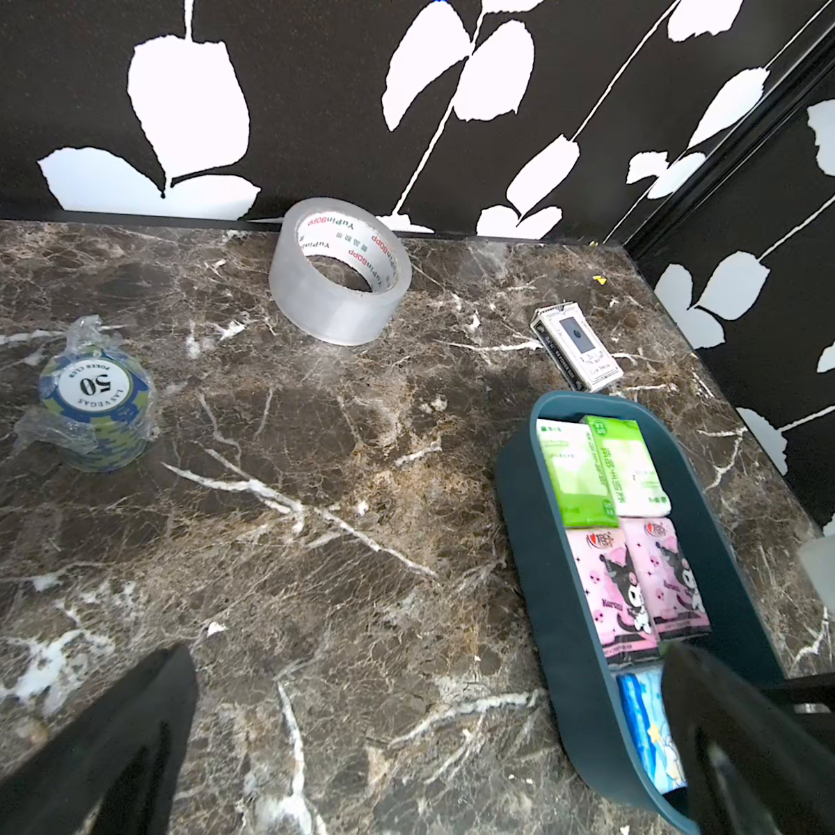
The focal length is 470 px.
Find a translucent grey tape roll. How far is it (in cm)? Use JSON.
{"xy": [339, 314], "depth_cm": 33.1}
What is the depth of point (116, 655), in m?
0.21
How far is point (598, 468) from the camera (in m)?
0.33
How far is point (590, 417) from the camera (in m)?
0.36
